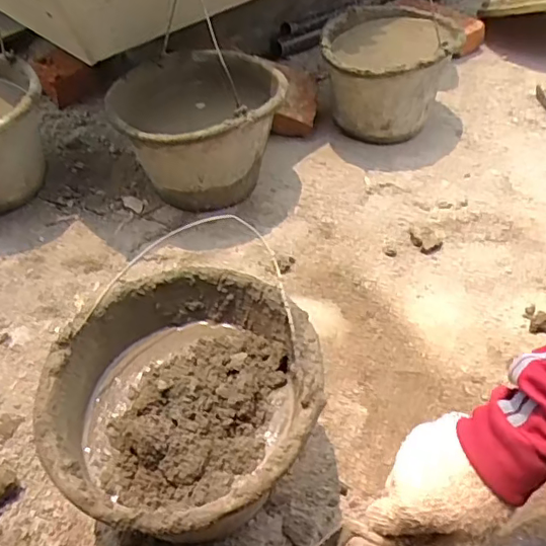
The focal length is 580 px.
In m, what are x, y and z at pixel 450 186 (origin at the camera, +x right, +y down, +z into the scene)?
(0.290, -0.141, 0.947)

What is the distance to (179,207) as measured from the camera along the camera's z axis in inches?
34.59

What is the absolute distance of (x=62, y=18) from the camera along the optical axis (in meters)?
0.72

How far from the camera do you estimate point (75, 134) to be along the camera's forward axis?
1.02 meters

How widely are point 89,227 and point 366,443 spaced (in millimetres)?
510

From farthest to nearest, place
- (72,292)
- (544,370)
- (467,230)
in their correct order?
(467,230) > (72,292) > (544,370)

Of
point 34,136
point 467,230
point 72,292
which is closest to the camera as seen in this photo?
point 72,292

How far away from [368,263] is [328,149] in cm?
28.5

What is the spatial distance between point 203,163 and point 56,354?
0.39 meters

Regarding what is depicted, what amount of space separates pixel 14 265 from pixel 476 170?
0.74m

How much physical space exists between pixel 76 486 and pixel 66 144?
2.373ft

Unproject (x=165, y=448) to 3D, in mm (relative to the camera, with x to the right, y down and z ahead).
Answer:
(-90, 147, 484)

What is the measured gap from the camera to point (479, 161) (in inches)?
39.29

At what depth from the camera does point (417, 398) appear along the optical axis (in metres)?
0.66

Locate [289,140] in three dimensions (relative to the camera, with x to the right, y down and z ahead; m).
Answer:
(0.029, -0.235, 1.021)

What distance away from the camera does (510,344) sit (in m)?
0.71

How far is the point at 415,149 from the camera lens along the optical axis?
40.05 inches

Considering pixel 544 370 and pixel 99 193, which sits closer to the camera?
pixel 544 370

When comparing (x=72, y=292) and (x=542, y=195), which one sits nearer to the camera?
(x=72, y=292)

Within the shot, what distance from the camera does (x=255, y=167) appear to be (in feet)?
2.95

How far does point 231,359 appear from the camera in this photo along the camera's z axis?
0.56m

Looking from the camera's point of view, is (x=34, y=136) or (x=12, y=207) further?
(x=34, y=136)

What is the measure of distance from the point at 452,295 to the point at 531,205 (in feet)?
0.87
